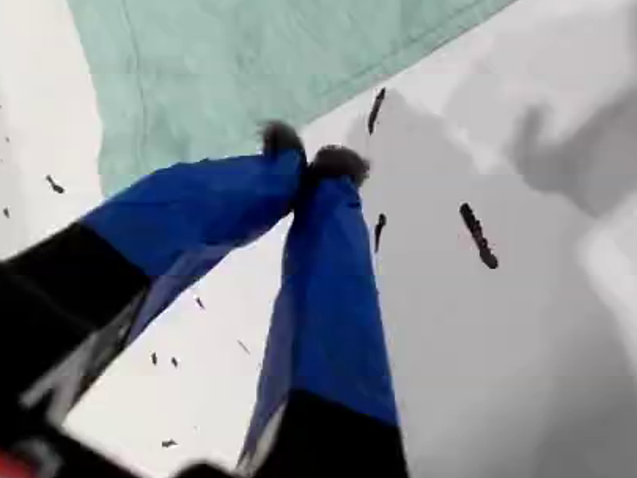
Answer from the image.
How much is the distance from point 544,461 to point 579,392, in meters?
0.017 meters.
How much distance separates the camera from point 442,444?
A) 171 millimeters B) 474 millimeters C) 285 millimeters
A) 171 millimeters
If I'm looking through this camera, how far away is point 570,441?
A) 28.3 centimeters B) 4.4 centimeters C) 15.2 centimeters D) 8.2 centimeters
C) 15.2 centimeters
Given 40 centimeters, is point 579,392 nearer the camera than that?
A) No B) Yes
B) Yes
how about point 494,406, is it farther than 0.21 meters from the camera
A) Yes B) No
B) No
